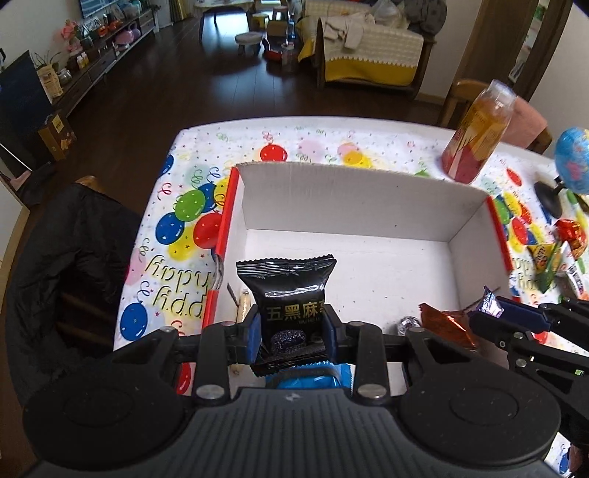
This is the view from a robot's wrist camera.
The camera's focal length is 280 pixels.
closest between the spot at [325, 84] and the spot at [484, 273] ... the spot at [484, 273]
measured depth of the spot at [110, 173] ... 1.31 m
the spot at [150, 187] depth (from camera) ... 1.26 m
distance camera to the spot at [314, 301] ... 0.14 m
